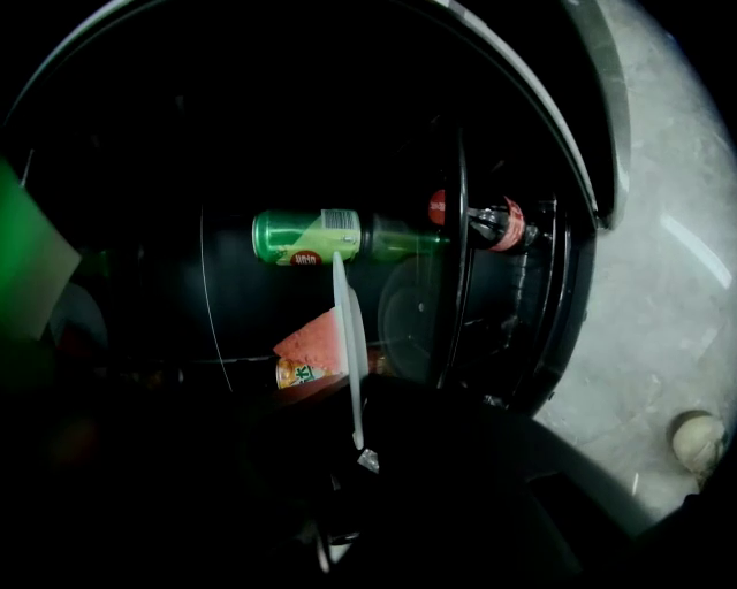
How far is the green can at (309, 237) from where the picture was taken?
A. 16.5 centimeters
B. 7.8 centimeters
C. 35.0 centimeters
A. 16.5 centimeters
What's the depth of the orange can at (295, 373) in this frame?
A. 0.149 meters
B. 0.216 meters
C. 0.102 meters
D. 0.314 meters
B. 0.216 meters
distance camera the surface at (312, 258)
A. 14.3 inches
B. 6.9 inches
B. 6.9 inches
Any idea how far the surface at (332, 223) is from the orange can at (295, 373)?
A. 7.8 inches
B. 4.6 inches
A. 7.8 inches
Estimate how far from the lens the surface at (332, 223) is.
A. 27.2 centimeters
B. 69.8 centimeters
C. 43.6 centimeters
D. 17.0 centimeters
D. 17.0 centimeters
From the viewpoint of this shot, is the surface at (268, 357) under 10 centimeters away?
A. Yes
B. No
B. No
